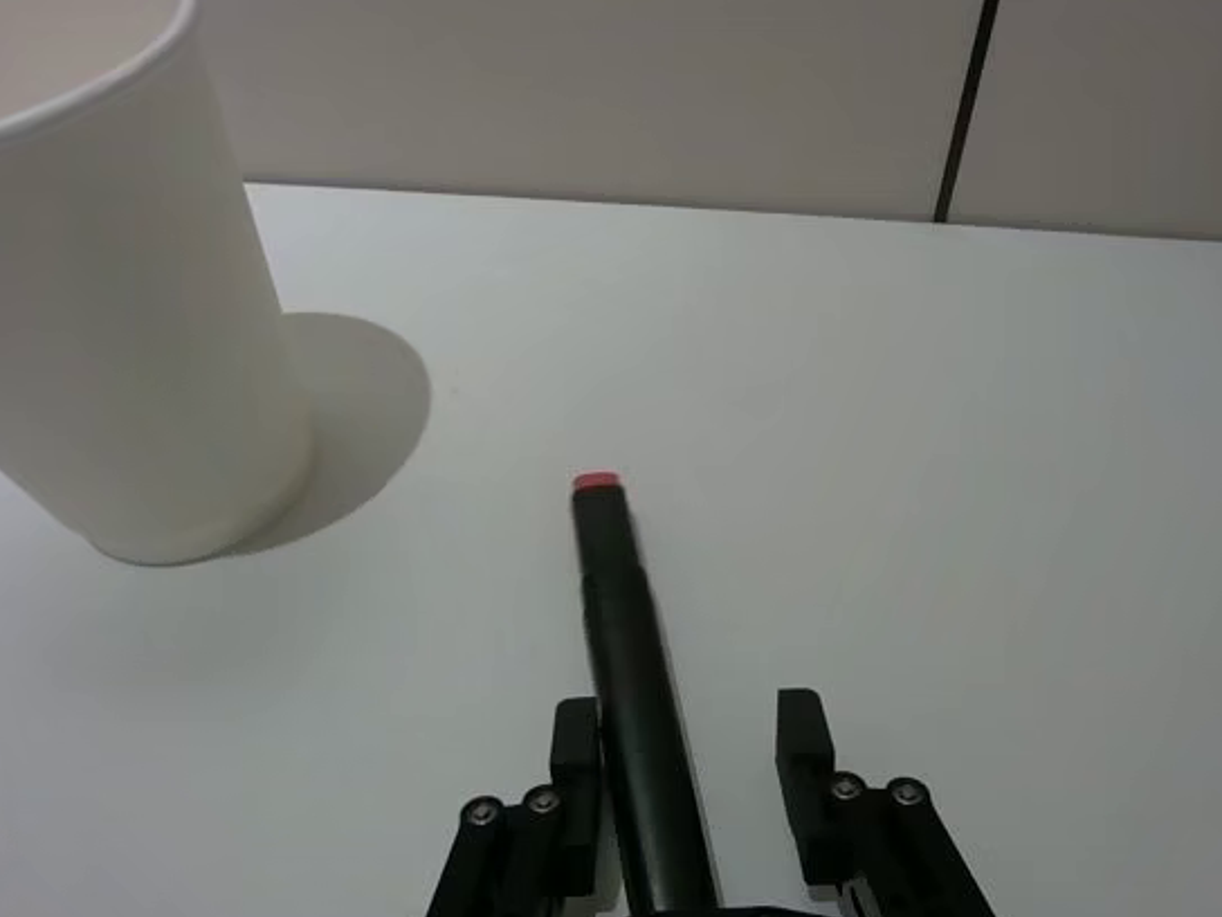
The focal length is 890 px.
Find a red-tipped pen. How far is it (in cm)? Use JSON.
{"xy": [625, 621], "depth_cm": 17.1}
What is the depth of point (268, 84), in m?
0.311
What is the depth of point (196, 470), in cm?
20.6
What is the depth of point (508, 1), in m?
0.276
